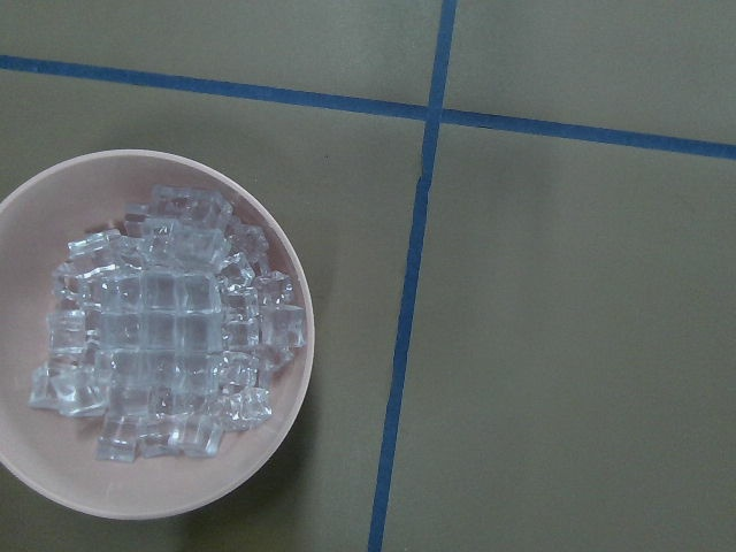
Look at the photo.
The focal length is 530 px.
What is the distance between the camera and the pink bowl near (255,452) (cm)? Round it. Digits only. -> 31
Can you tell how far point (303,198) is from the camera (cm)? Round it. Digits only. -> 38
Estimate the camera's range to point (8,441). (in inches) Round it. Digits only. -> 12
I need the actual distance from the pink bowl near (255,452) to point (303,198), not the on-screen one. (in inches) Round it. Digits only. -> 7
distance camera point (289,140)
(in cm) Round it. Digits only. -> 38
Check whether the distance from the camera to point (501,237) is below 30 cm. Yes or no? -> no
